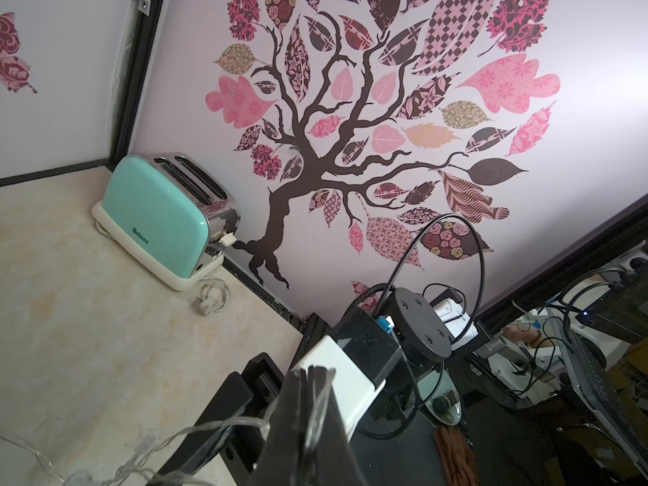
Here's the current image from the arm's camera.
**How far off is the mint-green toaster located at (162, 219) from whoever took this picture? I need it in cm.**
approximately 54.2 centimetres

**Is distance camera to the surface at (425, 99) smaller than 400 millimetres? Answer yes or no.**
no

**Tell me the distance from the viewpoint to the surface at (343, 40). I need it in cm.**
approximately 53.5 centimetres

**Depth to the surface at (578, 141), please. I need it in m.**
approximately 0.513 metres

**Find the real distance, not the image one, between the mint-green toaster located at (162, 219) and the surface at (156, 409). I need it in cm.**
approximately 33.0 centimetres

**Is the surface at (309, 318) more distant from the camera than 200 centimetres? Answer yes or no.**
no

